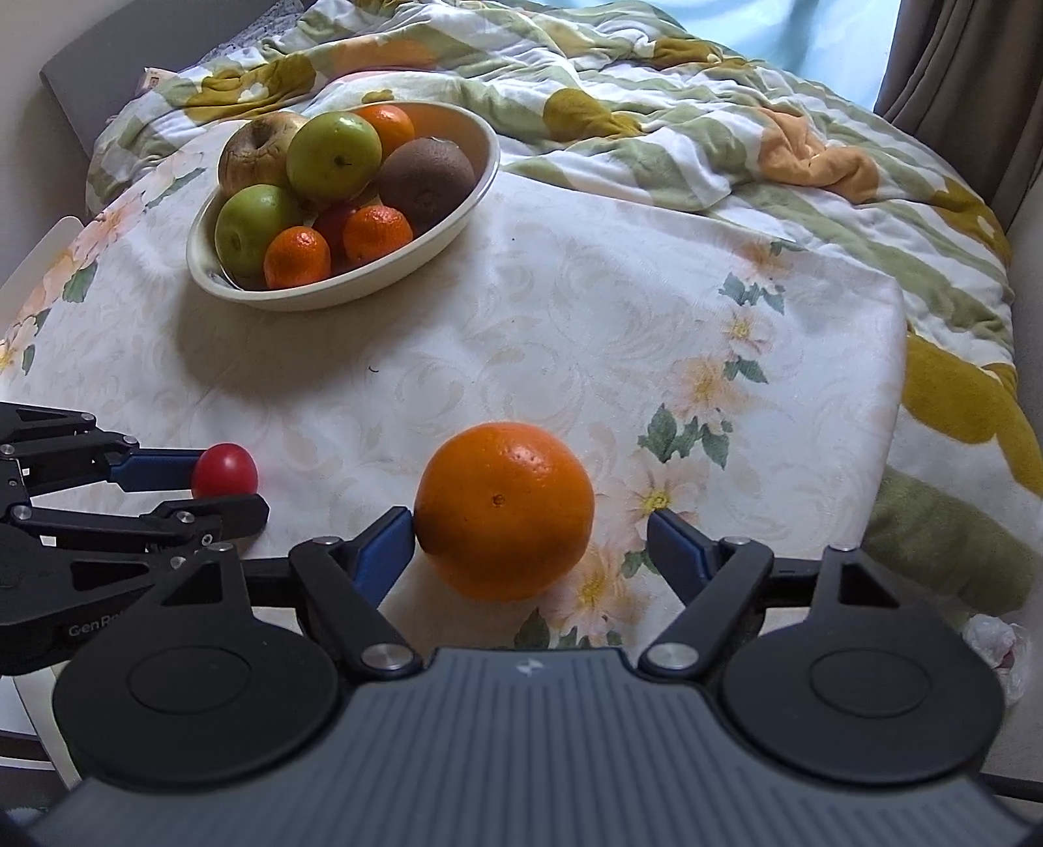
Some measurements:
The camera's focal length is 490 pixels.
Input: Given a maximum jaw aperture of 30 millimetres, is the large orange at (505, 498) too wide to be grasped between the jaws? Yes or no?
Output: Yes.
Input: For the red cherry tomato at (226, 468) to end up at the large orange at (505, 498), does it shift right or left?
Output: Right.
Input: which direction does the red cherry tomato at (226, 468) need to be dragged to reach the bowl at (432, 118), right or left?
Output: Right.
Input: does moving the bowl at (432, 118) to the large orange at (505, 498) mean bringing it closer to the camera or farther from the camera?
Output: Closer.
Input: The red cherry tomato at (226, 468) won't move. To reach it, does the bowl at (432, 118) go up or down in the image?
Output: Down.
